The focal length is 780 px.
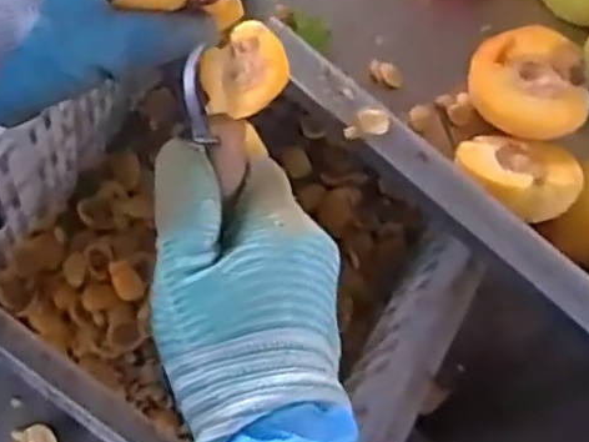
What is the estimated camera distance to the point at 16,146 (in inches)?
22.50

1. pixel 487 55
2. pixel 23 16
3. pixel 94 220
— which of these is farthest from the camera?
pixel 94 220

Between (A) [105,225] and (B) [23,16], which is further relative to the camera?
(A) [105,225]

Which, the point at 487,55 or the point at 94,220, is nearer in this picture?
the point at 487,55

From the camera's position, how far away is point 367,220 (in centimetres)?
82.1

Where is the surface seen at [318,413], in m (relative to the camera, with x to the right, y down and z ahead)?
(0.007, 0.066, 0.285)

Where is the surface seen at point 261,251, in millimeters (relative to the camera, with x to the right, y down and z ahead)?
(-13, 11, 291)

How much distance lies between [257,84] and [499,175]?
151 mm

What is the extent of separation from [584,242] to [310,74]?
0.153 m

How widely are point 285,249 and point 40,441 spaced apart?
1.652 feet

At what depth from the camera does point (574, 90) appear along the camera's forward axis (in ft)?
1.364

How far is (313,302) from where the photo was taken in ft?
0.980

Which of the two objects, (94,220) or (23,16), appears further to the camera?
(94,220)

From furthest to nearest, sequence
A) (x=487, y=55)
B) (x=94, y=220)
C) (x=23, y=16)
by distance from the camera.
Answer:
1. (x=94, y=220)
2. (x=487, y=55)
3. (x=23, y=16)

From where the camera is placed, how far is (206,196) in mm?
293

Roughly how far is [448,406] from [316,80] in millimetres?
410

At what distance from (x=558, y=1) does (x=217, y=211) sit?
27.7cm

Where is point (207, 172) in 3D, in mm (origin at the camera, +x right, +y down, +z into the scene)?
(-33, -18, 295)

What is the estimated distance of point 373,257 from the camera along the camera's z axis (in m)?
0.795

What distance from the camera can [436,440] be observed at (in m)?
0.722

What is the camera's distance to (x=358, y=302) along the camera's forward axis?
0.771m

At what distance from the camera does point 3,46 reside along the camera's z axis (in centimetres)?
27.8

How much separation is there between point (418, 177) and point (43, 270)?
1.454 feet
